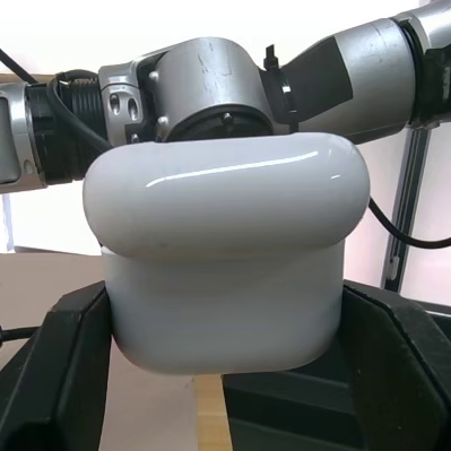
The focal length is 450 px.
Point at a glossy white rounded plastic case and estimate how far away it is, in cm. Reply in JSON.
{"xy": [220, 232], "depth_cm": 7.7}
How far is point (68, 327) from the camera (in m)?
0.077
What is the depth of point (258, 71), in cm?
24.7
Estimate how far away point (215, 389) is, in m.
0.363
